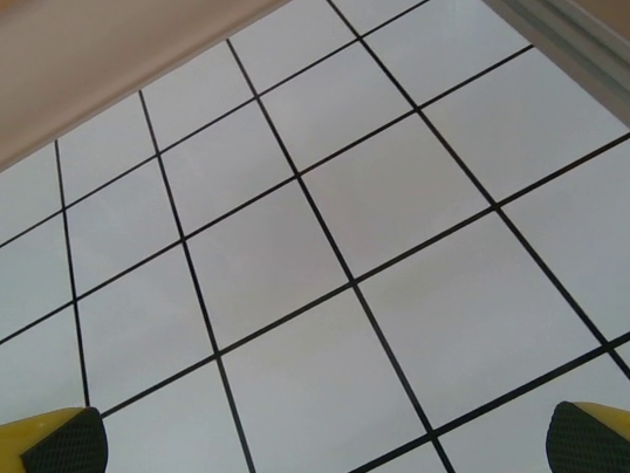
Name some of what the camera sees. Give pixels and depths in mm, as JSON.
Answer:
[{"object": "bench", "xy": [329, 326], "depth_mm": 283}]

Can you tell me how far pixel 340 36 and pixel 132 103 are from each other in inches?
8.27

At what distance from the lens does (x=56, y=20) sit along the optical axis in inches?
16.82

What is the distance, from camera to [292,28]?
434 mm

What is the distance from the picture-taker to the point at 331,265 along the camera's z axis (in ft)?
0.996

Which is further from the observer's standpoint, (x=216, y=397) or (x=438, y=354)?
(x=216, y=397)

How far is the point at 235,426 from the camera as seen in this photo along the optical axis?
0.271 m

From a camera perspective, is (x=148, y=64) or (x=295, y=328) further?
(x=148, y=64)

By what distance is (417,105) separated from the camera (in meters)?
0.346

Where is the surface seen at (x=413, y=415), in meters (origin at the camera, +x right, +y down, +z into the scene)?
(0.053, 0.096, 0.244)

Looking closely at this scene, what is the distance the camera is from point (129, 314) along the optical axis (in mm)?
335

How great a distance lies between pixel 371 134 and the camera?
0.348 metres

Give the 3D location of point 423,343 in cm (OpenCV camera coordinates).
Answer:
(6.2, 6.1, 26.1)

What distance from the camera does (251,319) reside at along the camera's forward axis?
30.3 cm

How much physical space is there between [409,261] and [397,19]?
0.226m

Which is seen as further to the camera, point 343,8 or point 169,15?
point 169,15

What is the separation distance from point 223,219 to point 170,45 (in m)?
0.230

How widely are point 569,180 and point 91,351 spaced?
0.341 m
